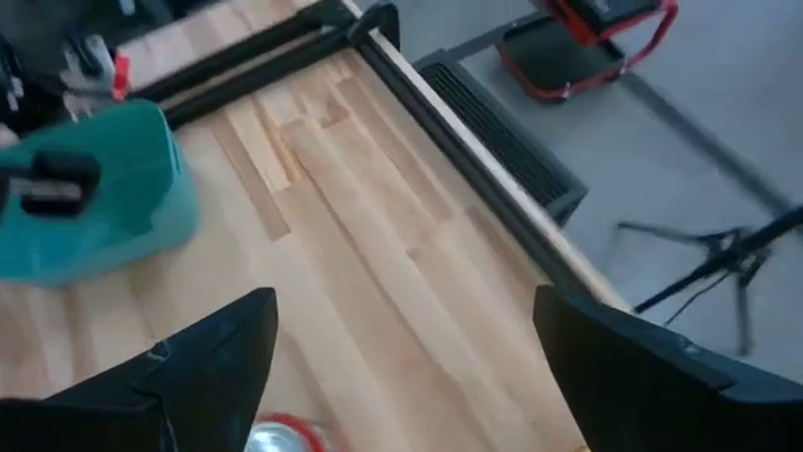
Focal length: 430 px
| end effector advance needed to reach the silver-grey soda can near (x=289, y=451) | 0.09 meters. |
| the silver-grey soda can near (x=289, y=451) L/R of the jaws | Left. |
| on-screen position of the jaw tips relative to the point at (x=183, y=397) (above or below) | Above. |
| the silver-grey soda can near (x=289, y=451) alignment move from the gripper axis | 0.06 meters to the left, 0.15 meters down. |
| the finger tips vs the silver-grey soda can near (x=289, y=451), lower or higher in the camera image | Higher. |
